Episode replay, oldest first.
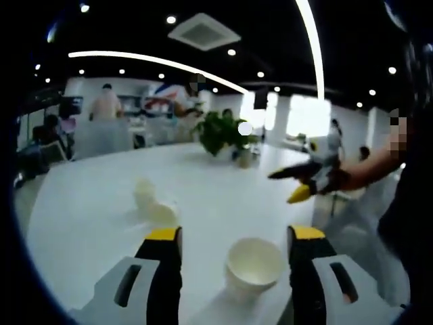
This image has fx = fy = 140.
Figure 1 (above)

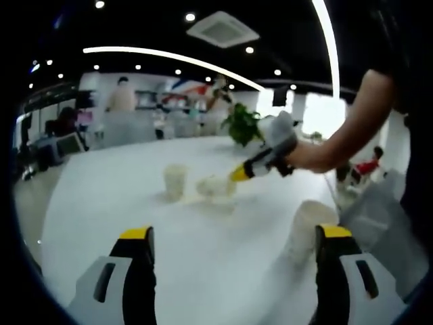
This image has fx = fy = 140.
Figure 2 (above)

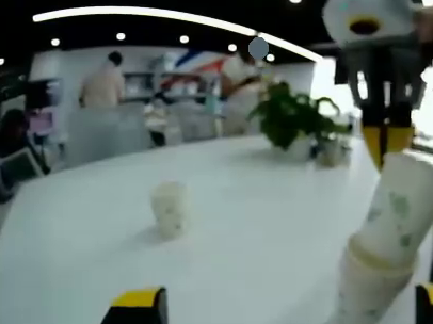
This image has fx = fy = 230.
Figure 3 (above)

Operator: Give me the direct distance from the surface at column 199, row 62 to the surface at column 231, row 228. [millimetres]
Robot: 5738
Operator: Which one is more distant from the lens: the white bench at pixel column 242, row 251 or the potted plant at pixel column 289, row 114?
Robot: potted plant
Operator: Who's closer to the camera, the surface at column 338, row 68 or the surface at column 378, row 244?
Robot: surface at column 378, row 244
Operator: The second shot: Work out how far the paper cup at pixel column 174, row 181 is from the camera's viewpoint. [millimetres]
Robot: 333
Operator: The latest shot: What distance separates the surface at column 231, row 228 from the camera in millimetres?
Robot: 401
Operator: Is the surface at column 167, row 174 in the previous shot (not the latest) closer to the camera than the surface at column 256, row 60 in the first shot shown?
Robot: yes
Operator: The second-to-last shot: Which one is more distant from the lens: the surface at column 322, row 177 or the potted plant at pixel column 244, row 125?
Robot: potted plant at pixel column 244, row 125
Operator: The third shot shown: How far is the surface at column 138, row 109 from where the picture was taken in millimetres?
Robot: 1165
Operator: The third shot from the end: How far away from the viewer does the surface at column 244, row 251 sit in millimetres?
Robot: 166
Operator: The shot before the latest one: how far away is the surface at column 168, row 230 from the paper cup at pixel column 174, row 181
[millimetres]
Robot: 123
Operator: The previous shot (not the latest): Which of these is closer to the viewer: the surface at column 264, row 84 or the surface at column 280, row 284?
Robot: surface at column 280, row 284
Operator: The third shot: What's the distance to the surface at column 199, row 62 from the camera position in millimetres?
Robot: 5452
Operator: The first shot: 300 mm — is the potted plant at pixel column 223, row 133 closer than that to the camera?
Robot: no
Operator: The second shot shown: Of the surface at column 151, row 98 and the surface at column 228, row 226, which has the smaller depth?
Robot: surface at column 228, row 226
